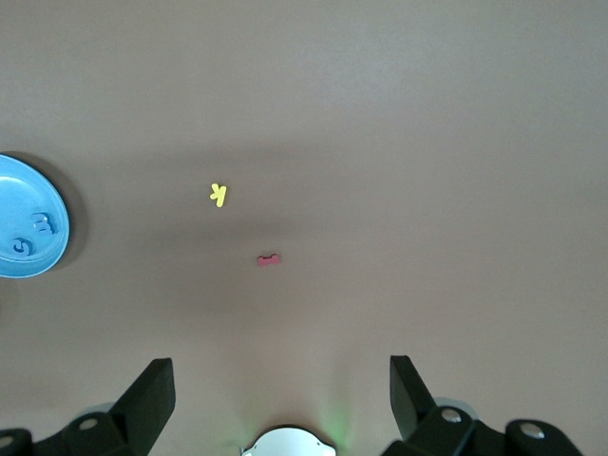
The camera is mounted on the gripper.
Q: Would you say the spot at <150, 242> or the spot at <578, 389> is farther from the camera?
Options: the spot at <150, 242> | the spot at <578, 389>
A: the spot at <578, 389>
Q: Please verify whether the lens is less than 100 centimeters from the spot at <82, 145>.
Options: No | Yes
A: Yes
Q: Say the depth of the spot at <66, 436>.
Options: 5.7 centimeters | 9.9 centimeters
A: 9.9 centimeters
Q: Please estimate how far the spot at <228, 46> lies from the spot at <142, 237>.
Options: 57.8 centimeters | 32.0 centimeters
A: 32.0 centimeters
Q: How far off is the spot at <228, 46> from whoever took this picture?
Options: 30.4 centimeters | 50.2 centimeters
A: 50.2 centimeters
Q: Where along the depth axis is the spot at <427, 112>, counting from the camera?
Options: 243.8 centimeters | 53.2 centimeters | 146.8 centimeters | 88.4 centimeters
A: 53.2 centimeters
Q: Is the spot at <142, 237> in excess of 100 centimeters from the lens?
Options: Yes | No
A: No
